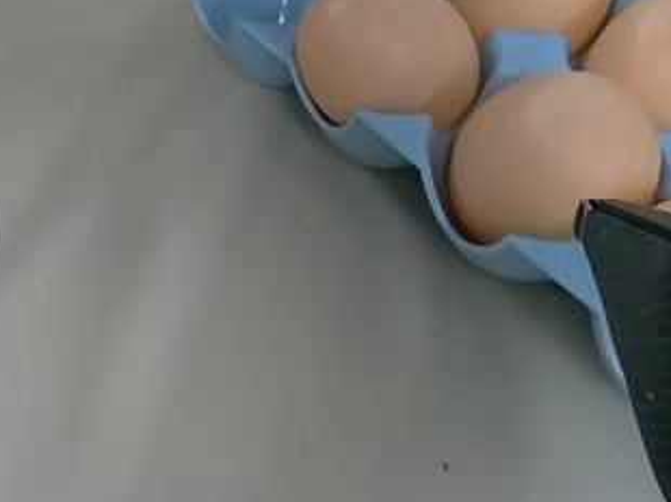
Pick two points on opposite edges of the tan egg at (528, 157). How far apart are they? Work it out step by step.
Real span: about 4.3 cm
Edge pixels: (451, 162), (659, 150)
Apparent span = sqrt((659 - 451)^2 + (162 - 150)^2) = 208 px
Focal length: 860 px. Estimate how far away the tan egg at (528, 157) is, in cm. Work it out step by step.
Depth = focal length * real span / apparent span = 860 * 4.3 / 208 = 17.8 cm
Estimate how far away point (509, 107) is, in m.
0.186
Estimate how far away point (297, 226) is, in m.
0.216
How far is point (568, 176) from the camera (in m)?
0.178
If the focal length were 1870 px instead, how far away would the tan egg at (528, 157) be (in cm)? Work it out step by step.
Depth = focal length * real span / apparent span = 1870 * 4.3 / 208 = 38.7 cm
